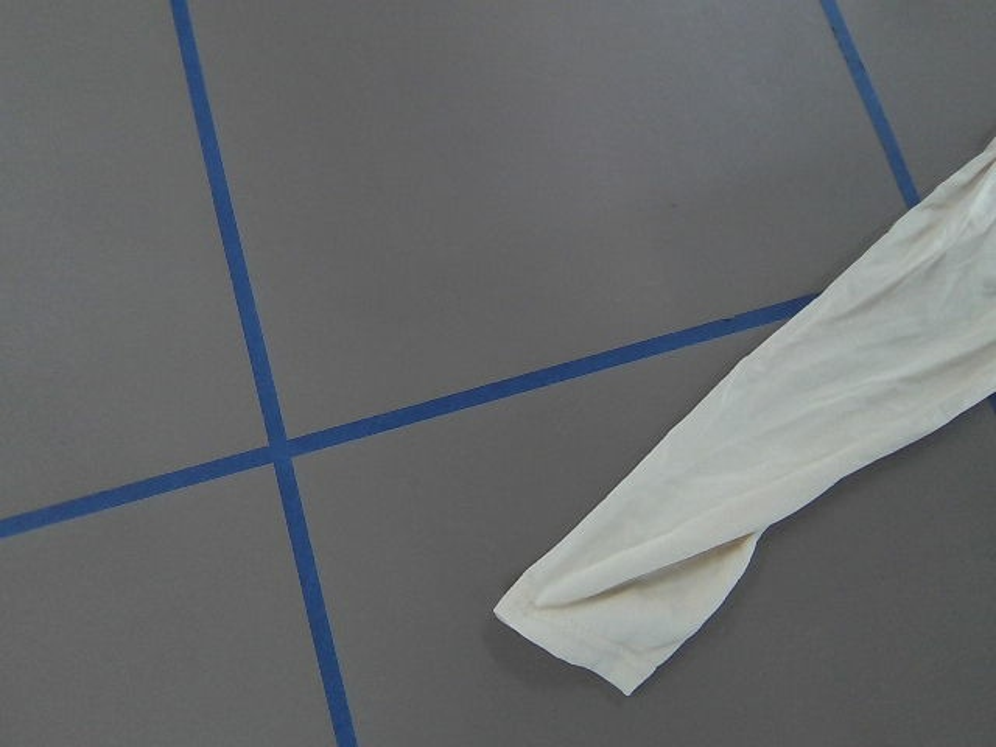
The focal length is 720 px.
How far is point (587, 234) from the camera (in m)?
0.428
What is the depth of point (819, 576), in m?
0.392
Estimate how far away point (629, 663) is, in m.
0.372
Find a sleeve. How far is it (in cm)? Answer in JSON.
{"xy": [887, 357], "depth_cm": 41.4}
